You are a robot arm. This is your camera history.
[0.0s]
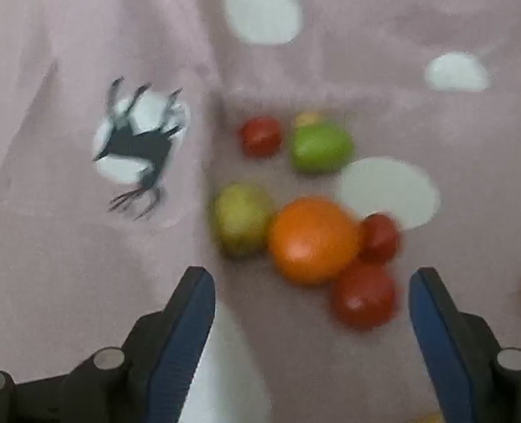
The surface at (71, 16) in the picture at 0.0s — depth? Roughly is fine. ~285 mm
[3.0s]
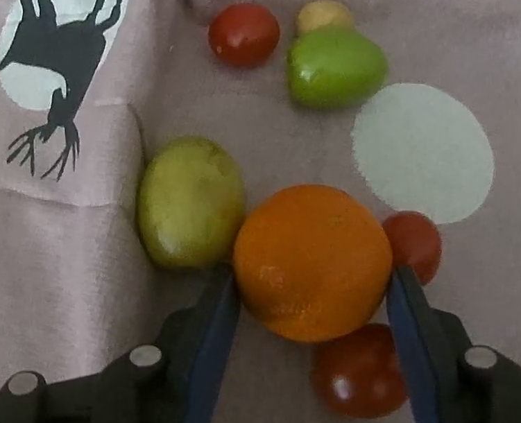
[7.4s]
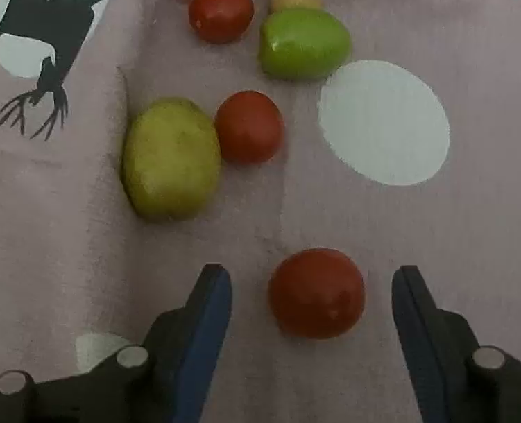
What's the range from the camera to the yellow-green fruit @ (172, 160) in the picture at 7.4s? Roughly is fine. ~131 mm
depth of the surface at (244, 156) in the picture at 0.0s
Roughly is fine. ~283 mm
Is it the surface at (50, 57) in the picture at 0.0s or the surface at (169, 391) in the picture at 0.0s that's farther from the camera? The surface at (50, 57) in the picture at 0.0s
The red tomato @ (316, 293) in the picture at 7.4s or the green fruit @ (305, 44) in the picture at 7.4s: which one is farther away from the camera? The green fruit
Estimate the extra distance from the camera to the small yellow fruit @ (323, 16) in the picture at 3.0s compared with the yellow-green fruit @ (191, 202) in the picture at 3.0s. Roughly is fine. ~44 mm
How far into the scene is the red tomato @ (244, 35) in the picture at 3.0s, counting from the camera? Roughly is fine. ~160 mm
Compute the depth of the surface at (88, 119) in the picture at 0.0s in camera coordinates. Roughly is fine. ~277 mm
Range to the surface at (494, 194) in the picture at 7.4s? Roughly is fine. ~182 mm
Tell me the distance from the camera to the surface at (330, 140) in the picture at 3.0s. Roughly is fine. ~167 mm
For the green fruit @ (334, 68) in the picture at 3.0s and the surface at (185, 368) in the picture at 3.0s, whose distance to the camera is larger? The green fruit @ (334, 68) in the picture at 3.0s
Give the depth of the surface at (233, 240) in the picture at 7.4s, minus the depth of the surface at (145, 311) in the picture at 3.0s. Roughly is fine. 37 mm
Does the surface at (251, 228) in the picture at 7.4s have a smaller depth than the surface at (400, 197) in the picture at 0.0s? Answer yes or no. Yes
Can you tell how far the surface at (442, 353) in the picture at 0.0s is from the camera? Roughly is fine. ~83 mm
